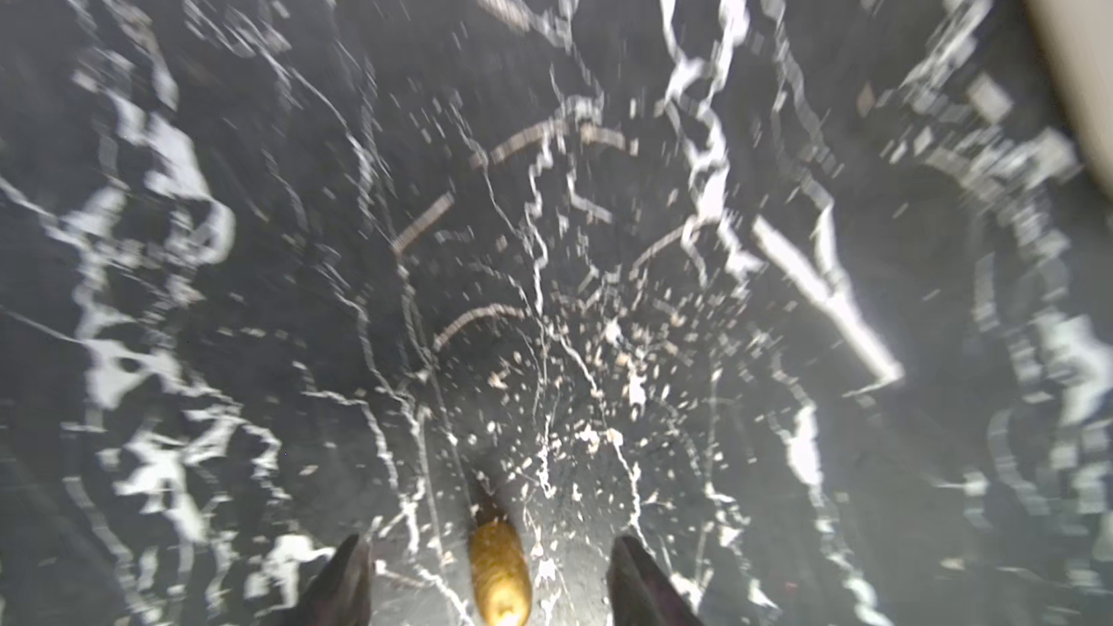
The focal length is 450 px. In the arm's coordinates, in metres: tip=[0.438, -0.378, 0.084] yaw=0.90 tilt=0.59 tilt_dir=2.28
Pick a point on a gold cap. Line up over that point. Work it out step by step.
Gold cap: pixel (499, 588)
Going straight down, the gripper lands at: (475, 481)
Offset right in the picture ~ 0.005 m
Offset up in the picture ~ -0.019 m
Picture right, in the arm's axes = (cos(yaw), sin(yaw)) = (cos(0.90), sin(0.90)) = (0.622, 0.783)
Picture up, in the arm's axes = (-sin(yaw), cos(yaw)) = (-0.783, 0.622)
Move = offset right * picture right + offset up * picture up = 0.005 * (0.622, 0.783) + (-0.019) * (-0.783, 0.622) = (0.018, -0.008) m
New position = tip + move = (0.438, -0.378) + (0.018, -0.008) = (0.456, -0.386) m
Distance to move = sqrt(0.018**2 + (-0.008)**2) = 0.01970 m
Lined up to begin with (within 0.02 m)? 0.01970 < 0.02, so yes
